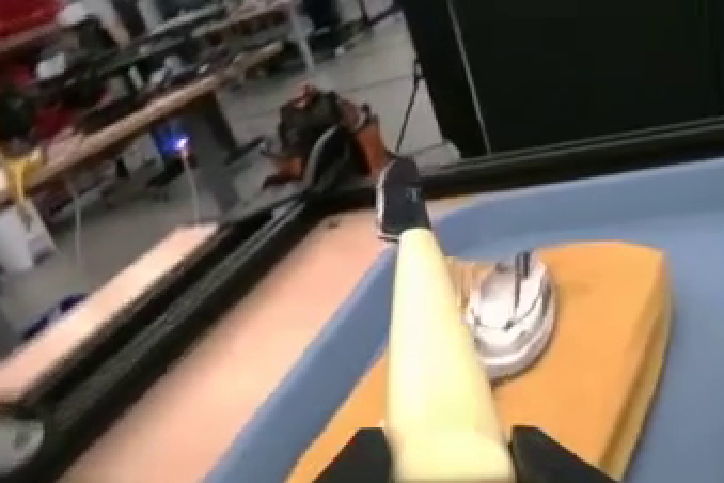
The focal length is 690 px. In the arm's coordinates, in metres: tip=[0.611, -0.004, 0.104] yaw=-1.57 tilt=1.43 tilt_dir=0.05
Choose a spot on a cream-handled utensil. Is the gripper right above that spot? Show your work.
Cream-handled utensil: at (436, 385)
Going straight down, the gripper lands at: (442, 457)
Gap right in the picture ≈ 0.002 m
Gap up in the picture ≈ 0.011 m
Picture right, in the arm's axes = (cos(yaw), sin(yaw)) = (cos(-1.57), sin(-1.57)) = (0.001, -1.000)
Picture up, in the arm's axes = (-sin(yaw), cos(yaw)) = (1.000, 0.001)
Move = gap right × picture right + gap up × picture up = 0.002 × (0.001, -1.000) + 0.011 × (1.000, 0.001) = (0.011, -0.002) m
Goal = tip + move = (0.611, -0.004) + (0.011, -0.002) = (0.622, -0.006) m
Length of the move = √(0.011² + (-0.002)²) = 0.011 m
Lined up (within 0.02 m)? 0.011 < 0.02, so yes
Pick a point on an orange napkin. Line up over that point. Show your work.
Orange napkin: at (599, 323)
Going straight down, the gripper lands at: (442, 457)
Gap right in the picture ≈ 0.052 m
Gap up in the picture ≈ 0.153 m
Picture right, in the arm's axes = (cos(yaw), sin(yaw)) = (cos(-1.57), sin(-1.57)) = (0.001, -1.000)
Picture up, in the arm's axes = (-sin(yaw), cos(yaw)) = (1.000, 0.001)
Move = gap right × picture right + gap up × picture up = 0.052 × (0.001, -1.000) + 0.153 × (1.000, 0.001) = (0.153, -0.052) m
Goal = tip + move = (0.611, -0.004) + (0.153, -0.052) = (0.764, -0.056) m
Length of the move = √(0.153² + (-0.052)²) = 0.162 m
Lined up already (within 0.02 m)? 0.162 ≥ 0.02, so no
